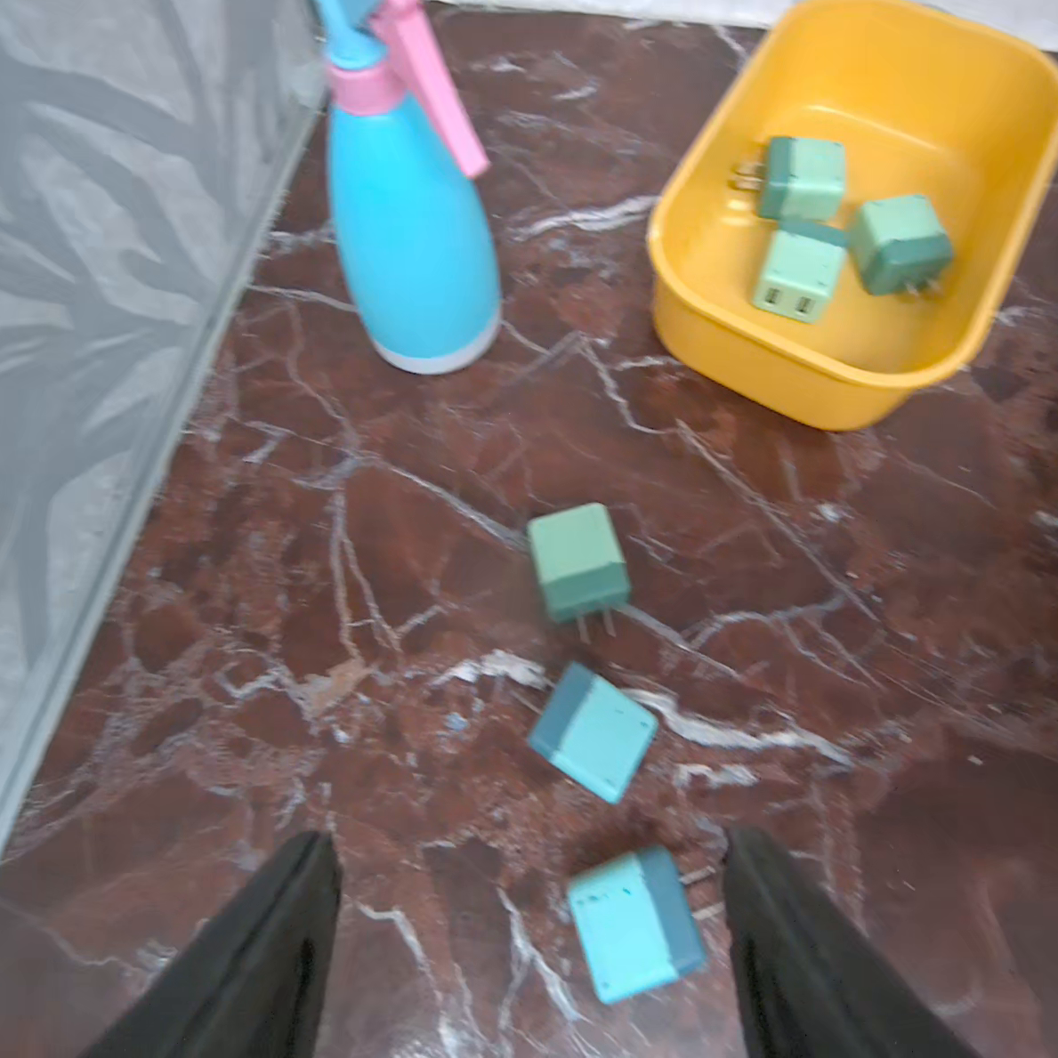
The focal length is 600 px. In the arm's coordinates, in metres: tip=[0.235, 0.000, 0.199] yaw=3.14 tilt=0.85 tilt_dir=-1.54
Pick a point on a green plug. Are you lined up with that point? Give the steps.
Green plug: pixel (806, 251)
Where the gripper would land if lowered vertically: (542, 805)
Error right in the image ~ 0.153 m
Error up in the image ~ 0.267 m
Image right, in the arm's axes = (cos(yaw), sin(yaw)) = (cos(3.14), sin(3.14)) = (-1.000, 0.002)
Image up, in the arm's axes = (-sin(yaw), cos(yaw)) = (-0.002, -1.000)
Move = error right * image right + error up * image up = 0.153 * (-1.000, 0.002) + 0.267 * (-0.002, -1.000) = (-0.154, -0.267) m
New position = tip + move = (0.235, 0.000) + (-0.154, -0.267) = (0.081, -0.267) m
Length of the move = sqrt((-0.154)**2 + (-0.267)**2) = 0.308 m
Lined up (within 0.02 m)? 0.308 >= 0.02, so no
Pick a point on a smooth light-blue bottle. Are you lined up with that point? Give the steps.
Smooth light-blue bottle: pixel (415, 244)
Where the gripper would land if lowered vertically: (542, 805)
Error right in the image ~ -0.056 m
Error up in the image ~ 0.230 m
Image right, in the arm's axes = (cos(yaw), sin(yaw)) = (cos(3.14), sin(3.14)) = (-1.000, 0.002)
Image up, in the arm's axes = (-sin(yaw), cos(yaw)) = (-0.002, -1.000)
Move = error right * image right + error up * image up = -0.056 * (-1.000, 0.002) + 0.230 * (-0.002, -1.000) = (0.056, -0.230) m
New position = tip + move = (0.235, 0.000) + (0.056, -0.230) = (0.291, -0.230) m
Length of the move = sqrt(0.056**2 + (-0.230)**2) = 0.237 m
Lined up (within 0.02 m)? 0.237 >= 0.02, so no
